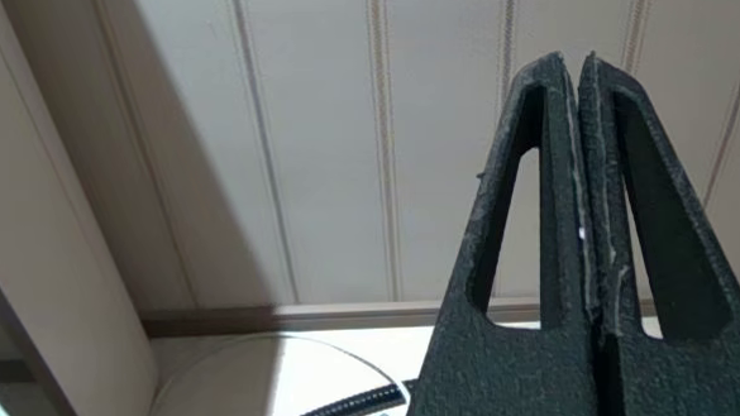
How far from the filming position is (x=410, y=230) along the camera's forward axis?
3.515ft

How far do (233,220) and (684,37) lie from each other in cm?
59.4

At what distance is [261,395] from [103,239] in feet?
0.988

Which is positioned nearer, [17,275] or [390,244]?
[17,275]

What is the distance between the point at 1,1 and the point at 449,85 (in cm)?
44.9

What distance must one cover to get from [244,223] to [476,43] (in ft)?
1.319

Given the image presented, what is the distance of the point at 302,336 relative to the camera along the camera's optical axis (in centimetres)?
120.3

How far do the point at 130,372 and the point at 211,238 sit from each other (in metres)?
0.187

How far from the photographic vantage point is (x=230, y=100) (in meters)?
0.921

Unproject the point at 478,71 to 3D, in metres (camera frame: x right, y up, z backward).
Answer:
(0.119, 0.148, -0.866)

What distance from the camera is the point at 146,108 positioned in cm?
93.6

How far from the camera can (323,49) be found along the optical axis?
0.860 meters

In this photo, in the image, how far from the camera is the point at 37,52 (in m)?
0.882

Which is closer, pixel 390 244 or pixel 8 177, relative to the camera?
pixel 8 177

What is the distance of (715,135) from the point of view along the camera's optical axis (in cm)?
91.2

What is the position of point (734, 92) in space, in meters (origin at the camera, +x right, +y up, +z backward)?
(0.410, 0.127, -0.861)

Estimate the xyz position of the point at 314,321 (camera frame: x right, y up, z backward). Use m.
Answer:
(-0.071, -0.157, -1.214)

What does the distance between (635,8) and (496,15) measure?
14.3 cm

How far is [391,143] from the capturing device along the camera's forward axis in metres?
0.958

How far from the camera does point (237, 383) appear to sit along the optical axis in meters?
1.173
